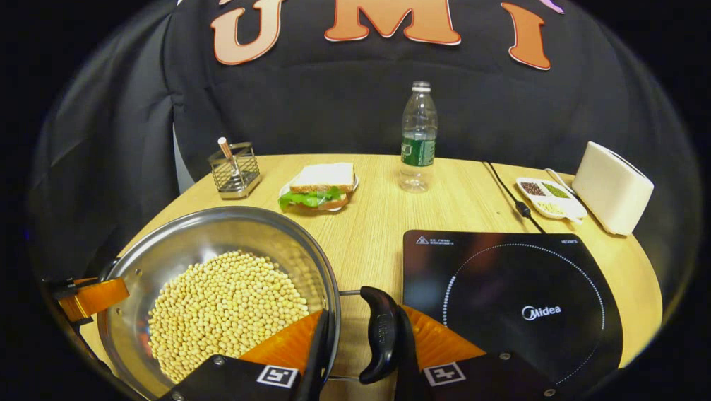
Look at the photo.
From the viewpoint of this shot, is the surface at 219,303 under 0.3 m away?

yep

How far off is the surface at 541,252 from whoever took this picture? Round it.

0.20 m

